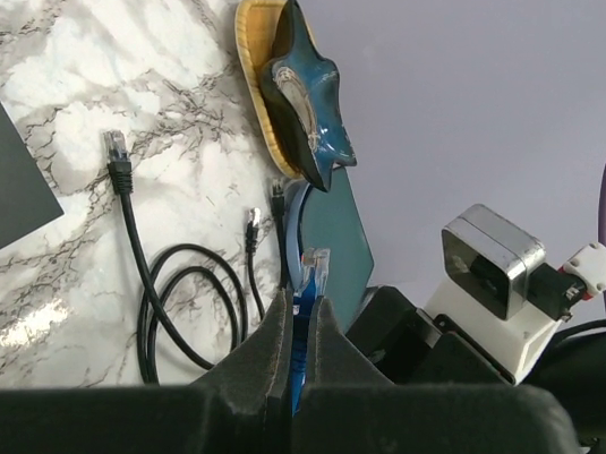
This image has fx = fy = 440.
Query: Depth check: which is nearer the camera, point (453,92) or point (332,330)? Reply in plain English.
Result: Looking at point (453,92) and point (332,330), the camera sits closer to point (332,330).
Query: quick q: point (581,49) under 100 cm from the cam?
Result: Yes.
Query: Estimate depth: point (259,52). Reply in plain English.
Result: Along the camera's viewing axis, point (259,52) is 48.2 cm out.
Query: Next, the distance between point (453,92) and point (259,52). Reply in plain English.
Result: A string stretched from point (453,92) to point (259,52) would measure 27.9 cm.
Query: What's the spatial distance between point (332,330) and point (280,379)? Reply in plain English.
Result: In the real scene, point (332,330) and point (280,379) are separated by 3.1 cm, point to point.
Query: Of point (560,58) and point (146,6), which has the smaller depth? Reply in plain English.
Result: The nearer to the camera, of point (560,58) and point (146,6), is point (146,6).
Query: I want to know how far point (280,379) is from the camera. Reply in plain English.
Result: From the viewpoint of this photo, point (280,379) is 7.9 cm away.
